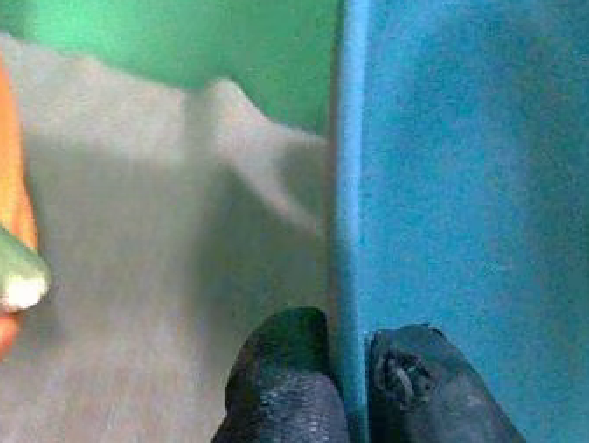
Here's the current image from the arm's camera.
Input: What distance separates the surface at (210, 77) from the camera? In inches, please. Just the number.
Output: 13.5
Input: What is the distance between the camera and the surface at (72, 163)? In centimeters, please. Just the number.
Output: 26.5
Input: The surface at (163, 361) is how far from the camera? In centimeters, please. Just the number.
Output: 20.6
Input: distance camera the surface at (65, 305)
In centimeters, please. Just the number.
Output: 21.0
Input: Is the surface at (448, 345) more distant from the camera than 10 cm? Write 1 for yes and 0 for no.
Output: 0
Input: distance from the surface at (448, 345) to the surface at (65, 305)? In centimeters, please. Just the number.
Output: 15.6
